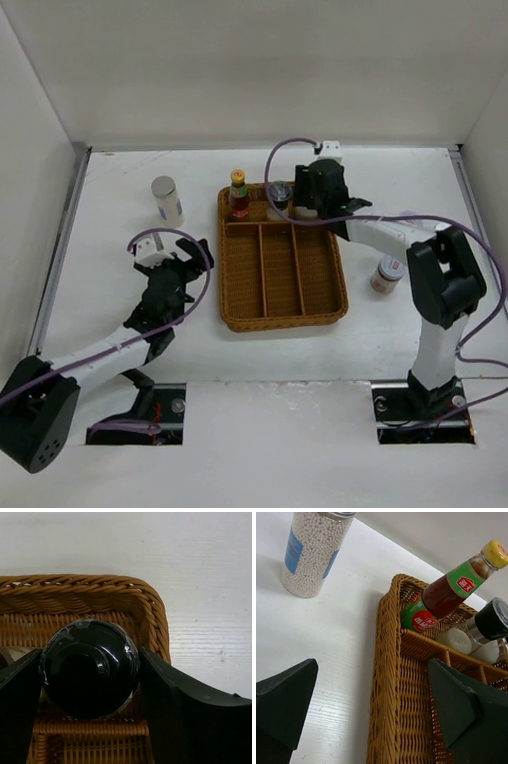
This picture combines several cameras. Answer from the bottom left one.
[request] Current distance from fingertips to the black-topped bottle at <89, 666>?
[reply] 3.4 cm
